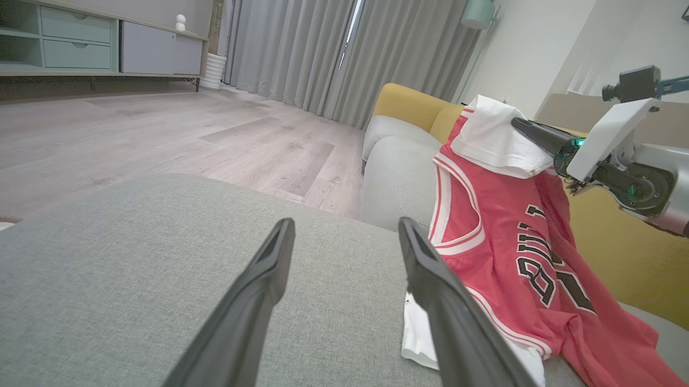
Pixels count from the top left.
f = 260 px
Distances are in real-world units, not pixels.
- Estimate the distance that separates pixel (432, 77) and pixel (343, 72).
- approx. 1.13 meters
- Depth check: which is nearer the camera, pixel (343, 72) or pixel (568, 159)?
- pixel (568, 159)
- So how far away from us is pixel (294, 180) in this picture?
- approx. 1.40 meters
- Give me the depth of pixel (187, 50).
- approx. 2.18 meters
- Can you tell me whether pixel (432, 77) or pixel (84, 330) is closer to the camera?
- pixel (84, 330)
